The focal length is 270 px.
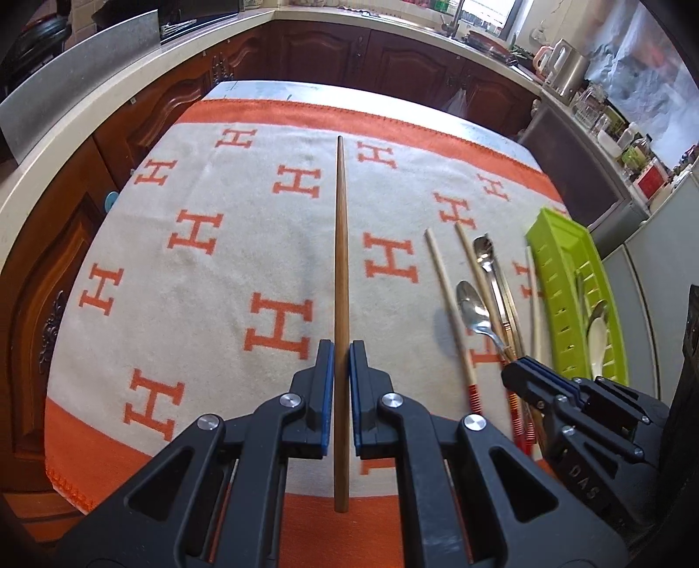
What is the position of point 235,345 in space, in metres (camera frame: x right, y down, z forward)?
(-0.075, 0.050, 0.173)

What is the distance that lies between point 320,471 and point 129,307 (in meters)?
0.191

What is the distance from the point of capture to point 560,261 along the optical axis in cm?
21.8

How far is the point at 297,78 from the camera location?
0.821 metres

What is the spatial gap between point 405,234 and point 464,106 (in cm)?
95.8

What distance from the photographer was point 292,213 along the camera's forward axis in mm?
237

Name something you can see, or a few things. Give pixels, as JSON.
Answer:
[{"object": "long brown wooden chopstick", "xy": [341, 262]}]

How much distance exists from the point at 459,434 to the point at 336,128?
0.355 meters

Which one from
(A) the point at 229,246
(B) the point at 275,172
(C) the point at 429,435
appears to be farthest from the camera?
(B) the point at 275,172

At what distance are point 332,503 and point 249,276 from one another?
6.99 inches

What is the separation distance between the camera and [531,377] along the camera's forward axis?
12.5 centimetres

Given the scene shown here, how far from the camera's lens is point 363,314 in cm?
20.1

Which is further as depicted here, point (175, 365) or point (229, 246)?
point (229, 246)

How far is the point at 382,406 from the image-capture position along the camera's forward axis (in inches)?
2.91

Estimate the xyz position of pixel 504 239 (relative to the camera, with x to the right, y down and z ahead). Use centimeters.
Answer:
(19.1, -4.2, 27.4)

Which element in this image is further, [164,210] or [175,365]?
[164,210]

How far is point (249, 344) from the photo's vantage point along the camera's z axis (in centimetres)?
17.5

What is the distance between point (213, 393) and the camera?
0.154m
